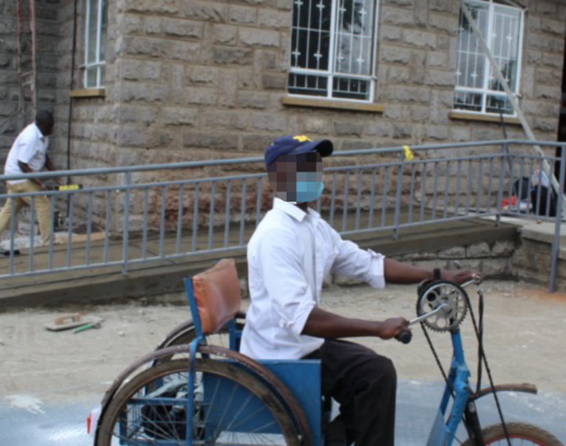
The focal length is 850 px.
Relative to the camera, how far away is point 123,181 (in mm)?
9313

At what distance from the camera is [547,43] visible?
11995 mm

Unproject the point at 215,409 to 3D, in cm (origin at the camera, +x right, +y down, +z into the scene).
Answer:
(-27, 74, 336)

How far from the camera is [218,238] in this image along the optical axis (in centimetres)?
902

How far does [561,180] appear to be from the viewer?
29.7 feet

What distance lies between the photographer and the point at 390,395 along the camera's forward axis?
129 inches

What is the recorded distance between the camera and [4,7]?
1133 cm

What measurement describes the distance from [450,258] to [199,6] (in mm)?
3945

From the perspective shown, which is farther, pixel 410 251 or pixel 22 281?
pixel 410 251

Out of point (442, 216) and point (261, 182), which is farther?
point (442, 216)

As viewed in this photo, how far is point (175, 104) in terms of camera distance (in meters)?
9.47

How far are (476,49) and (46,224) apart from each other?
6.31 meters

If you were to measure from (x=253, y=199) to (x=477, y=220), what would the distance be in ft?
8.66

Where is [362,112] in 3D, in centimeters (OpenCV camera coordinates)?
(101, -139, 1064)

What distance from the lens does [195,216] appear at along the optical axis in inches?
308

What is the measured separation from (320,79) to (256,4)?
4.20 ft

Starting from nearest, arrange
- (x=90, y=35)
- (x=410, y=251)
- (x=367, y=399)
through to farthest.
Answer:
1. (x=367, y=399)
2. (x=410, y=251)
3. (x=90, y=35)

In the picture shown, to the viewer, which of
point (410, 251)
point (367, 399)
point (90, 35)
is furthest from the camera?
point (90, 35)

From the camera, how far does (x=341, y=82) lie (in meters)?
10.6

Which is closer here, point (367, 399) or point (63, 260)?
point (367, 399)

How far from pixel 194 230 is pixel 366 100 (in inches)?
154

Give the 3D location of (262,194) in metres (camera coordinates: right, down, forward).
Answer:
(-0.23, -0.33, 9.96)

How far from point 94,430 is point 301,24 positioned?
297 inches
